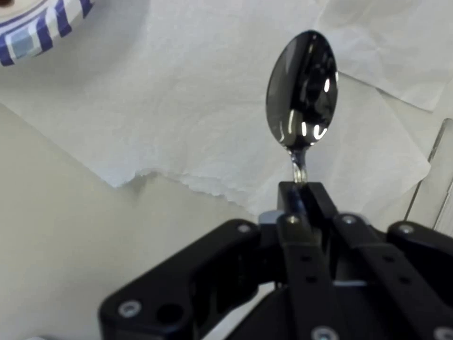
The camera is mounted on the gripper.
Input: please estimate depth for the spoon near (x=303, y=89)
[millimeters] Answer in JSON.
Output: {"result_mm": 159}
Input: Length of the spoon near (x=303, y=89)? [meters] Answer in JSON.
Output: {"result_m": 0.06}
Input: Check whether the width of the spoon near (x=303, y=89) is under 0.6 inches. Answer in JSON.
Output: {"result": false}
